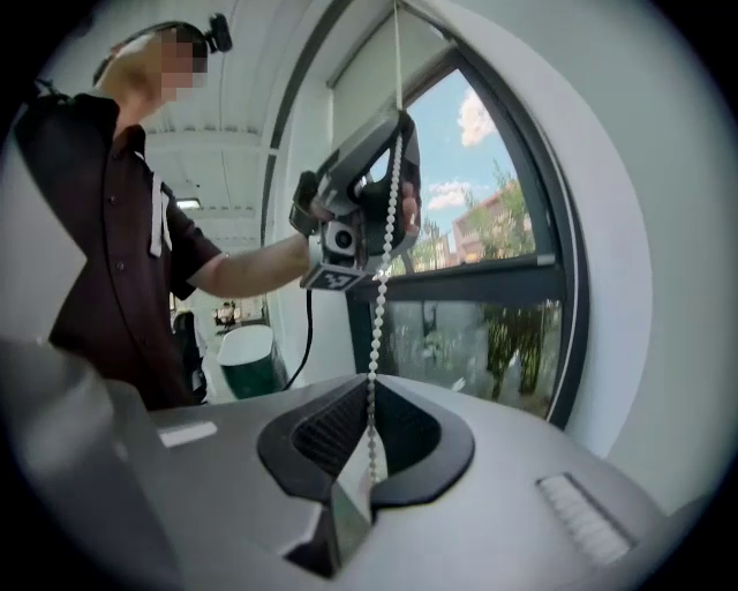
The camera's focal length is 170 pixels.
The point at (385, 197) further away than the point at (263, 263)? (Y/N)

N

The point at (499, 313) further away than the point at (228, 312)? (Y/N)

N

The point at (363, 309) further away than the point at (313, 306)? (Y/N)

Y

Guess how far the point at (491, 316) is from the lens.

Roughly 468 mm

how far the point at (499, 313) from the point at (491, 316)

Roughly 28 mm

